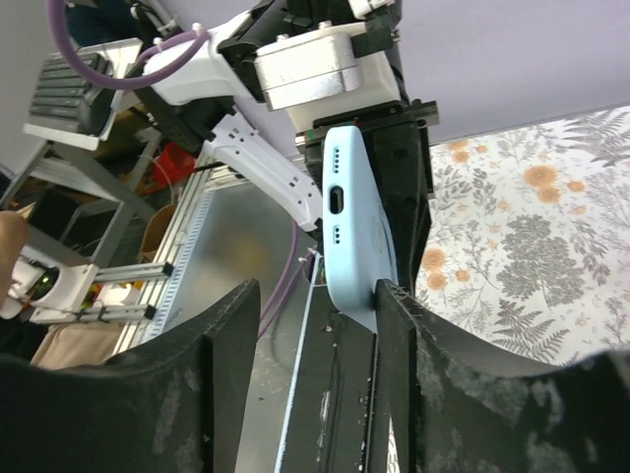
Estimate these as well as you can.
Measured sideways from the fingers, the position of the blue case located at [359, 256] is 16 millimeters right.
